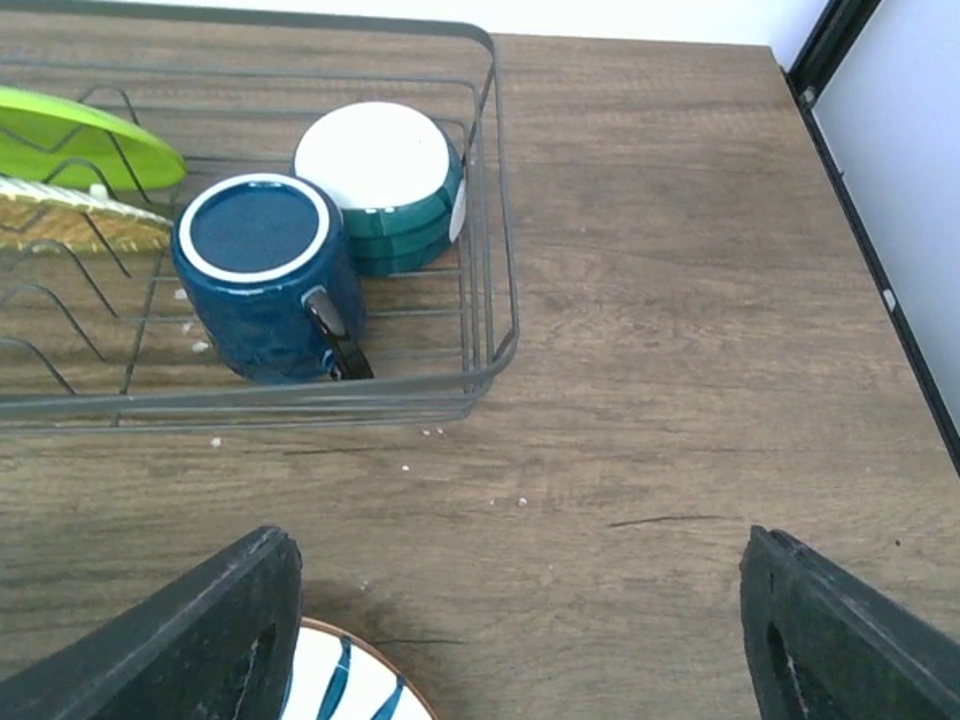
Tell me whether the jaws would still fall short of the lime-green plate @ x=37, y=120 once pushed 0.67 meters along their axis. No.
Left or right of the gripper: the dark blue mug @ x=263, y=261? Left.
Q: how far are the fingertips from the striped plate @ x=345, y=686, in metres? Round it. 0.24 meters.
what sideways move puts the gripper in line with the lime-green plate @ x=37, y=120, in metres? Round it. Left: 0.27 meters.
